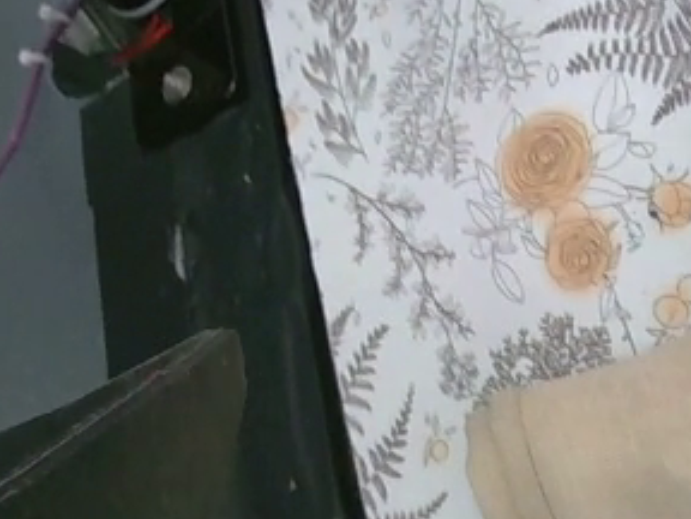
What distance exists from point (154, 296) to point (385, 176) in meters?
0.138

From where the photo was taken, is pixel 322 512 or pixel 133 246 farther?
pixel 133 246

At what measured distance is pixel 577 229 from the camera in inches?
13.40

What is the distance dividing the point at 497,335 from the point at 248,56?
21.2 cm

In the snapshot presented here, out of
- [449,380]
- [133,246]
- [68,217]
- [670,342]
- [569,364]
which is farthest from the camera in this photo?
[68,217]

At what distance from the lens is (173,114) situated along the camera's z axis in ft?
1.620

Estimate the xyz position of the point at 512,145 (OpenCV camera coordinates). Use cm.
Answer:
(6.6, -4.5, 36.7)

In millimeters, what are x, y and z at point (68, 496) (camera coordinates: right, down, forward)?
(-26, 23, 98)

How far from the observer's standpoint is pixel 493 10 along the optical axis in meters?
0.390

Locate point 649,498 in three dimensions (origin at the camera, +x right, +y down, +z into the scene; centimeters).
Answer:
(9.3, 7.4, 28.2)

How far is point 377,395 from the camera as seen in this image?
37.8cm

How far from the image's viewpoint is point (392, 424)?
370 millimetres

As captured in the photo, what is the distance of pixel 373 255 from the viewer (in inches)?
15.60

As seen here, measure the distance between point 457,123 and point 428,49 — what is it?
0.137 ft

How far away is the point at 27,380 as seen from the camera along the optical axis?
0.516 metres

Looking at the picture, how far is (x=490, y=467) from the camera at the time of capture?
1.023 ft

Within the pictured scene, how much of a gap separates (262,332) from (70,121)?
0.672 ft

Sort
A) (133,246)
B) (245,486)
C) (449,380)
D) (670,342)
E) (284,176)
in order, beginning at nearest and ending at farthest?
(670,342) < (449,380) < (245,486) < (284,176) < (133,246)

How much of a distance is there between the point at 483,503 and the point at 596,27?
0.606ft

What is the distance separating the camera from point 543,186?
354 millimetres

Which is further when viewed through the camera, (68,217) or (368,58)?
(68,217)

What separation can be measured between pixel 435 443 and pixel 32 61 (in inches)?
14.15

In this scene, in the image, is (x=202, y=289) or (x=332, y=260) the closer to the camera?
(x=332, y=260)
